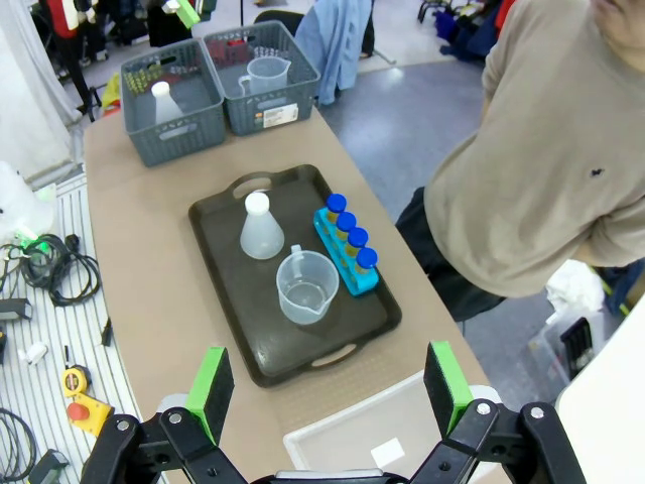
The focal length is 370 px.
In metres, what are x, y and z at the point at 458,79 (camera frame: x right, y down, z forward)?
(1.048, -1.317, 2.507)

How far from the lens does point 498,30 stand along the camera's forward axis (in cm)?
223.7

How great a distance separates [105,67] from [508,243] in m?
2.909

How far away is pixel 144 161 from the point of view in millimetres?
742

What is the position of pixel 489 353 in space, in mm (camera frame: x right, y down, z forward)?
(771, 485, 1537)

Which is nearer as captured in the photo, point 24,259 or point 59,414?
point 59,414

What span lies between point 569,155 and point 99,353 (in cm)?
97.5

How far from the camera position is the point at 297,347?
621 millimetres

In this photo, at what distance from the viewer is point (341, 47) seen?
1.686 meters

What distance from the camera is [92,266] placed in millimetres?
777

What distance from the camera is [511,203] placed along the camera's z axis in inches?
22.39

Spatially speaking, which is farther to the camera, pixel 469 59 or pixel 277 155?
pixel 469 59

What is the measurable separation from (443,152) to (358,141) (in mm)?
538

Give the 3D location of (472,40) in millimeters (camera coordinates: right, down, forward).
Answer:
(1180, -1646, 2411)

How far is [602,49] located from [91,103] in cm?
246.2

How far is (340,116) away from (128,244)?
5.703 feet

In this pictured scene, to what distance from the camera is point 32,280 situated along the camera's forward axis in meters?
0.716

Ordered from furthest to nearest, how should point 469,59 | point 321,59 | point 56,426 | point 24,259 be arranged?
point 469,59 → point 321,59 → point 24,259 → point 56,426

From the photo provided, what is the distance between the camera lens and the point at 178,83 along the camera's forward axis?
89.3 centimetres

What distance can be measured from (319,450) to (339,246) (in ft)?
1.165

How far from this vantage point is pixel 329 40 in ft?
5.456

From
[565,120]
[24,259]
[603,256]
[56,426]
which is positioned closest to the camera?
[565,120]

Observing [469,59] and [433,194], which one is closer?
[433,194]
